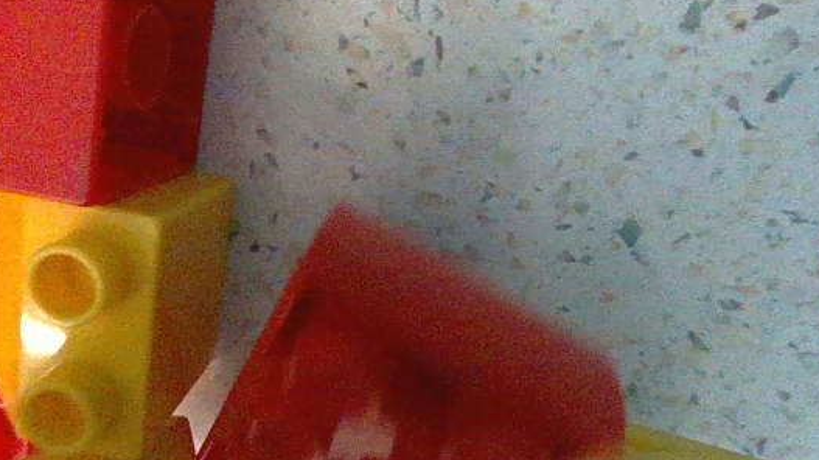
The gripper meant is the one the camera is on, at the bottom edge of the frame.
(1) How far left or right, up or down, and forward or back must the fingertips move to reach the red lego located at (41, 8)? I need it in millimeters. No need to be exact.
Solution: About 34 mm to the left, 65 mm up and 5 mm back.
